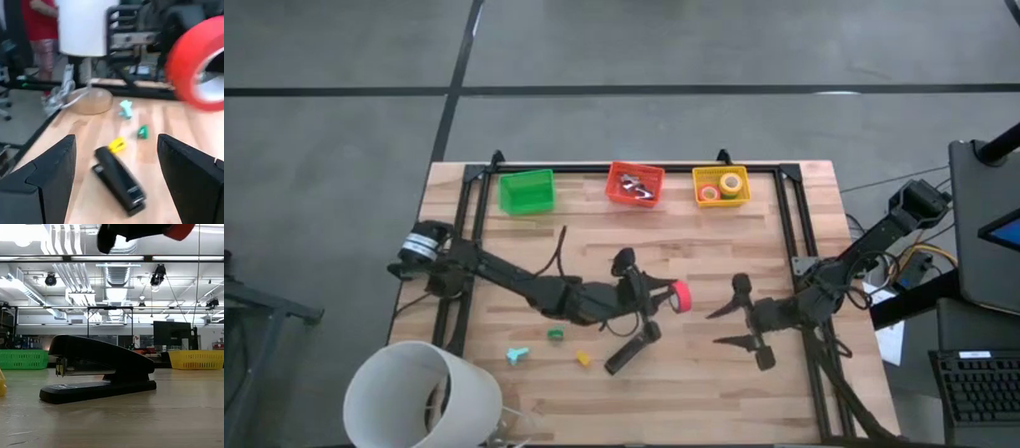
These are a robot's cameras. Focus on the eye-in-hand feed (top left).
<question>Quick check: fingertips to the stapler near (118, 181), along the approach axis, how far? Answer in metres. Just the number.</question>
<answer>0.160</answer>
